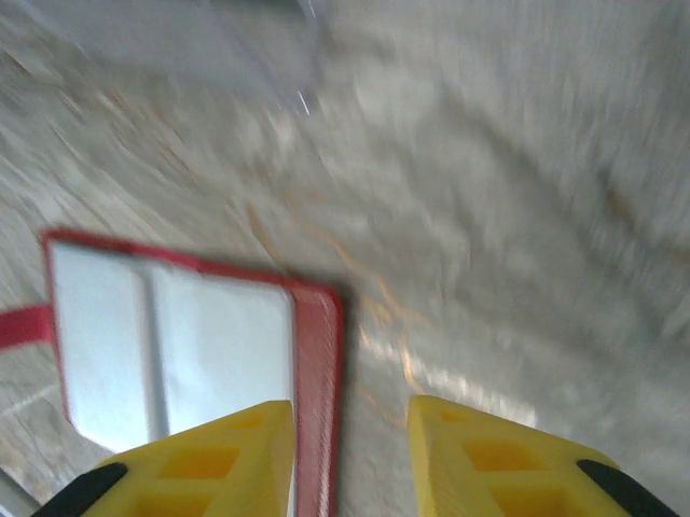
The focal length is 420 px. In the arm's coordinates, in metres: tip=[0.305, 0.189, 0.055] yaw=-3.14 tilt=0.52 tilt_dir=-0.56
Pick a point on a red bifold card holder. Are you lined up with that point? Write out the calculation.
Red bifold card holder: pixel (170, 341)
Where the gripper would land: (408, 352)
Offset right in the image ≈ -0.094 m
Offset up in the image ≈ -0.008 m (as if seen from straight overhead; perspective puts the point's pixel above the landing spot)
Image right, in the arm's axes = (cos(yaw), sin(yaw)) = (cos(-3.14), sin(-3.14)) = (-1.000, -0.002)
Image up, in the arm's axes = (-sin(yaw), cos(yaw)) = (0.002, -1.000)
Move = offset right × image right + offset up × image up = -0.094 × (-1.000, -0.002) + (-0.008) × (0.002, -1.000) = (0.094, 0.008) m
Target = tip + move = (0.305, 0.189) + (0.094, 0.008) = (0.399, 0.197) m
Length of the move = √(0.094² + 0.008²) = 0.094 m
Lined up (within 0.02 m)? 0.094 ≥ 0.02, so no
